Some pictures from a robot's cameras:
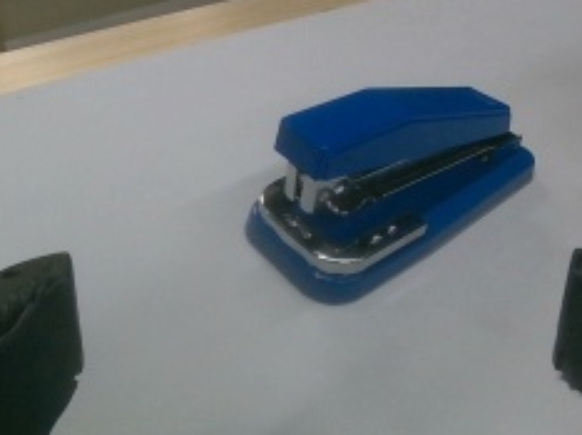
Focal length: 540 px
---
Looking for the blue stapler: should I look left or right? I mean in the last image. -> right
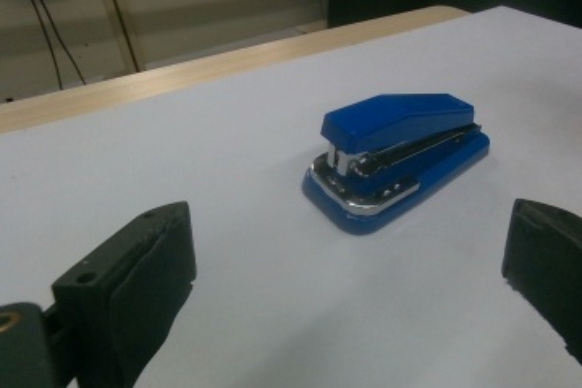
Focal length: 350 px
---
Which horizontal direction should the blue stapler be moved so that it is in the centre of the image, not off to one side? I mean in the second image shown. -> left
